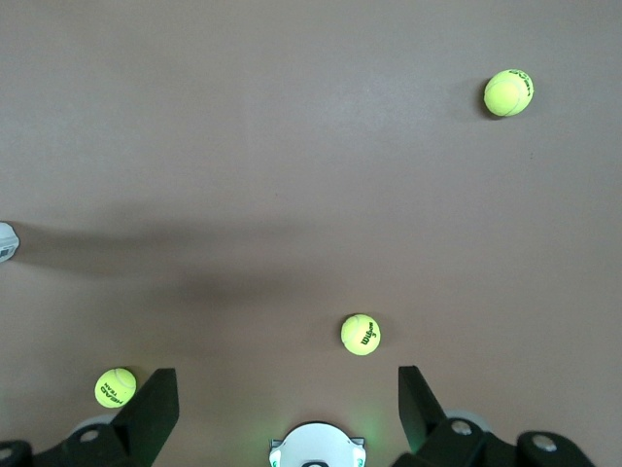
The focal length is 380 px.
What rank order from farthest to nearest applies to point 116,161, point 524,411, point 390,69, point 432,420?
point 524,411
point 116,161
point 390,69
point 432,420

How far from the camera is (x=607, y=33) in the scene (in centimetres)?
57.9

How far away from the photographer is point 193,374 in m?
0.72

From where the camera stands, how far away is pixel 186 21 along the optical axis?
0.59 m

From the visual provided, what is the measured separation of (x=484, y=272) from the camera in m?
0.66

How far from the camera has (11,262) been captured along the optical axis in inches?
26.75

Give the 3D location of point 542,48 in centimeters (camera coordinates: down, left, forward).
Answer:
(-29.4, -36.1, 58.5)

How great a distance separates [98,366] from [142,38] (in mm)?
598

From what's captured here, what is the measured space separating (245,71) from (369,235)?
0.34 meters

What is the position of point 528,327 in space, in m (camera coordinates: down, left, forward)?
(0.169, -0.393, 0.683)

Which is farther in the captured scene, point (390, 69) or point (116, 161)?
point (116, 161)

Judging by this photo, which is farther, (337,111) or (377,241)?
(377,241)

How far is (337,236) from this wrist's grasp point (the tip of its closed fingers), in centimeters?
49.9

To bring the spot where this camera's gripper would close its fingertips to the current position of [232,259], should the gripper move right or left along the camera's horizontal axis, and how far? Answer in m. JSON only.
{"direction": "left", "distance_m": 0.132}

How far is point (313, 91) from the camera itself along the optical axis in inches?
23.92

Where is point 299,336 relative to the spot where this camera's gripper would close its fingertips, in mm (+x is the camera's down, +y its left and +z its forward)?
(127, 14, 533)

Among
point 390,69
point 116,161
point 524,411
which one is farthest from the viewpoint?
point 524,411

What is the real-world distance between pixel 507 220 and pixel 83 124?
73.9cm

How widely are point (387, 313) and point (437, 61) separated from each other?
0.43m

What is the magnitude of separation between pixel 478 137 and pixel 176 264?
22.15 inches

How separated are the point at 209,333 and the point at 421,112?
1.770 ft

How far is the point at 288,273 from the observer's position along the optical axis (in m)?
0.67

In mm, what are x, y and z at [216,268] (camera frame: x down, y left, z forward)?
(59, 174, 673)

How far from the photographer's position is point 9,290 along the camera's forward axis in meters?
0.69

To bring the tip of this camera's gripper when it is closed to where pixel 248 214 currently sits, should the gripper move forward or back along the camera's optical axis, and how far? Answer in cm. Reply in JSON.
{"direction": "forward", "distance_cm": 48.8}

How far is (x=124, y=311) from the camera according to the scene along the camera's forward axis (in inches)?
27.37

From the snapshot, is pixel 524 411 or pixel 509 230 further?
pixel 524 411
